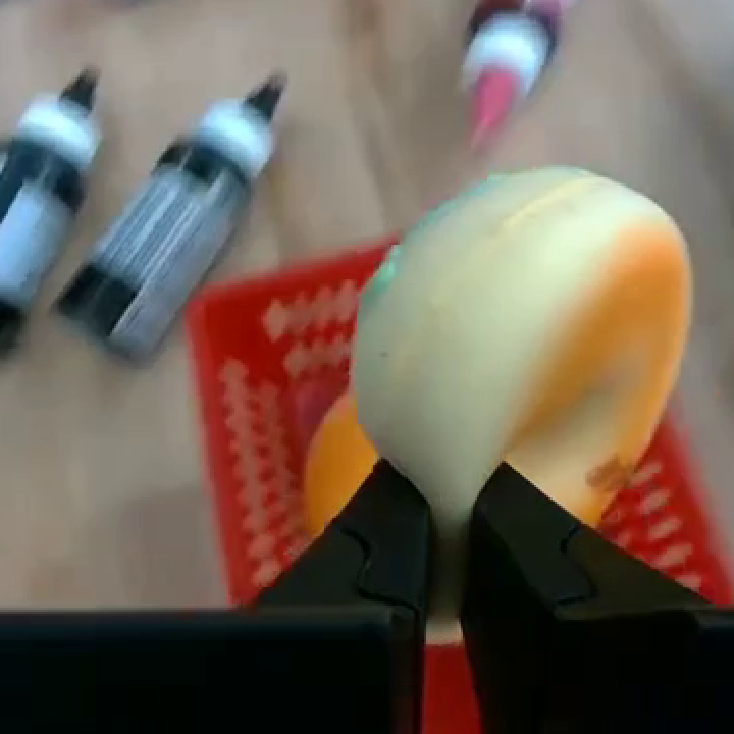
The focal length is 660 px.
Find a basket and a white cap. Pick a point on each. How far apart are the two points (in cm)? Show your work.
Basket: pixel (270, 323), depth ≈ 19.8 cm
White cap: pixel (508, 43), depth ≈ 24.2 cm
Difference in the image plane ≈ 13.2 cm
Depth difference = 24.2 − 19.8 = 4.4 cm
Distance = √(difference in the image plane² + depth difference²) = √(13.2² + 4.4²) = 13.9 cm
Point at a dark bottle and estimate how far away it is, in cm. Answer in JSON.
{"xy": [7, 233], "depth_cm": 22.5}
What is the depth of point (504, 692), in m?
0.072
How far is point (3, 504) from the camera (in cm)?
23.9
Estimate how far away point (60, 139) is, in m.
0.241
